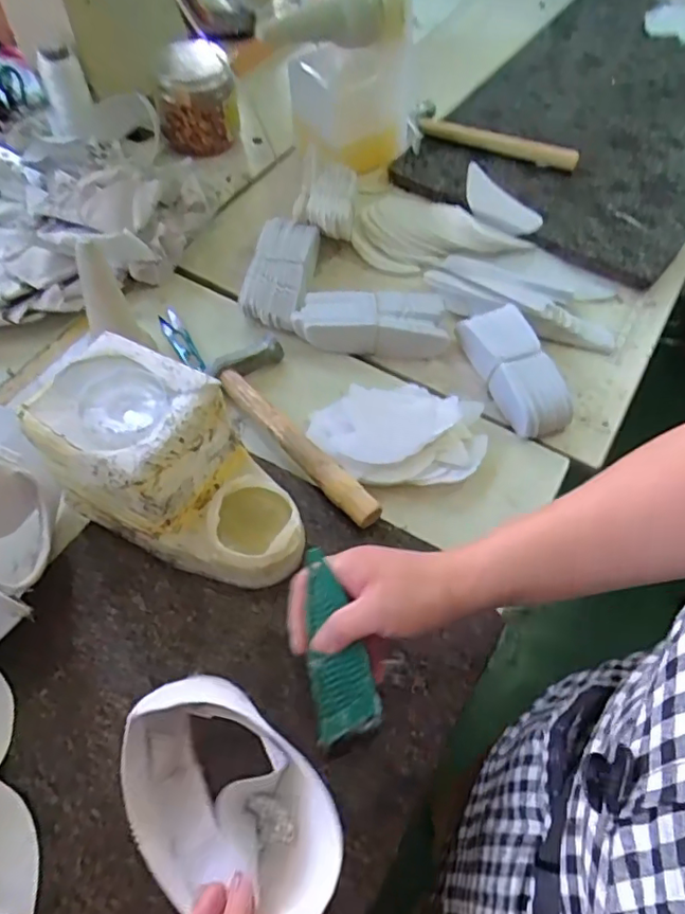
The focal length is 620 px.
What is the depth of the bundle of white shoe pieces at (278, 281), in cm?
69.5
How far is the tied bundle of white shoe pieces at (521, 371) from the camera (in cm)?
64.6
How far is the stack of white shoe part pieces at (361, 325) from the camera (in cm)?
66.4
